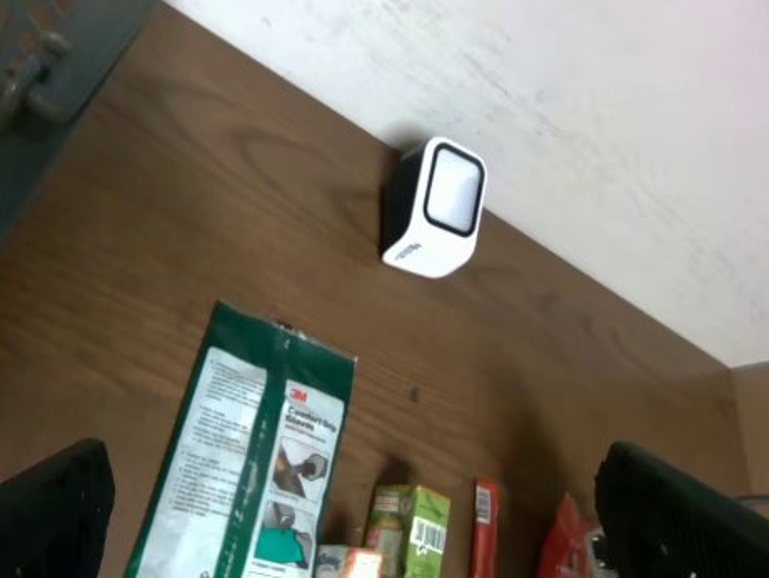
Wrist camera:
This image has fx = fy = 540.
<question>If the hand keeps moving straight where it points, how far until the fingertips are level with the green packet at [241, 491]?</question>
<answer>21.1 centimetres.</answer>
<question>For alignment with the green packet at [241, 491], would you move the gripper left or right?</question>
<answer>Left.</answer>
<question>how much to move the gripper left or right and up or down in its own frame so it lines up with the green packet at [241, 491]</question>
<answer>Left 7.9 centimetres, down 23.7 centimetres.</answer>
